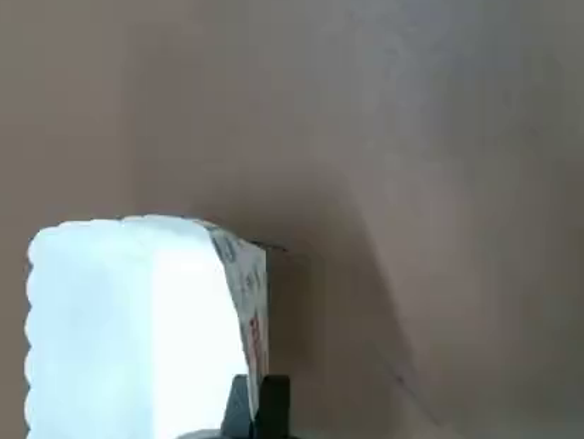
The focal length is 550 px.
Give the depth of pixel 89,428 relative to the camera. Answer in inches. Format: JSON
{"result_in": 7.9}

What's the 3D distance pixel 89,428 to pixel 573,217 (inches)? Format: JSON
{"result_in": 7.2}

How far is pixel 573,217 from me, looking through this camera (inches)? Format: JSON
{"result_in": 6.8}

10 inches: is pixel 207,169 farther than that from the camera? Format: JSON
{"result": false}

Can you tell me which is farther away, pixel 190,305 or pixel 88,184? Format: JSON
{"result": "pixel 88,184"}

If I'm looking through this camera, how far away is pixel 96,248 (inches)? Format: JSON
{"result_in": 7.7}

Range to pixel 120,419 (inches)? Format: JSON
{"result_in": 8.0}

